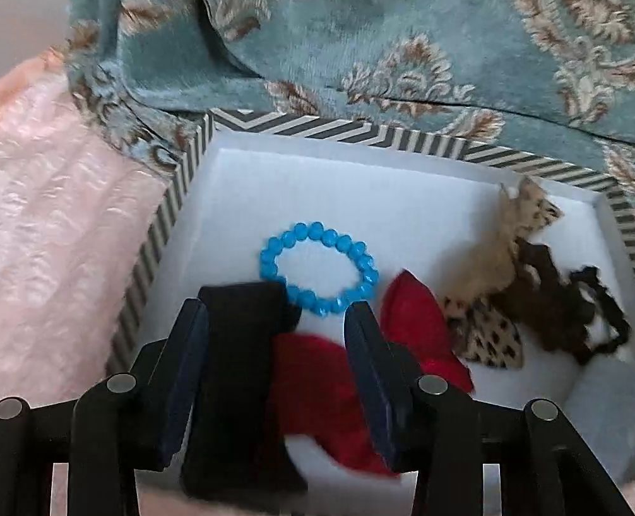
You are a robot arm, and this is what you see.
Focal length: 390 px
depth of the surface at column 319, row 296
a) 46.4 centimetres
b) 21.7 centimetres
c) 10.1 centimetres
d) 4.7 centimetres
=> b)
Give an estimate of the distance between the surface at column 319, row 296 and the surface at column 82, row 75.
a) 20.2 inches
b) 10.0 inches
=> b)
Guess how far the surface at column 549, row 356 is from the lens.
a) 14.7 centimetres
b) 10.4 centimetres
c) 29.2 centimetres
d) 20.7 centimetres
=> d)
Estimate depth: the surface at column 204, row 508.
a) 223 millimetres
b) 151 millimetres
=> b)
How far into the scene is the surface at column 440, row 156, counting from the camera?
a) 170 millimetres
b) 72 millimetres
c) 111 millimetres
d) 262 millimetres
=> d)
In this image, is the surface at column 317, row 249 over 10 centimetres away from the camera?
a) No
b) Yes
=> b)
